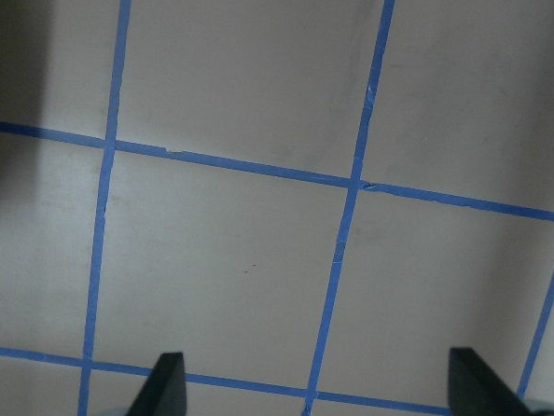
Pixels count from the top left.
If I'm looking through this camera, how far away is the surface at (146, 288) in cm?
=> About 46.0cm.
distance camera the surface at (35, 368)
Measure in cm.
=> About 47.3cm.
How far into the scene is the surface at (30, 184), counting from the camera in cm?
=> About 43.5cm.
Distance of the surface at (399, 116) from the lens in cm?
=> About 43.3cm.
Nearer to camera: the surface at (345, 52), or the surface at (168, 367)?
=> The surface at (168, 367).
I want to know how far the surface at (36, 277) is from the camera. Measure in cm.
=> About 45.4cm.
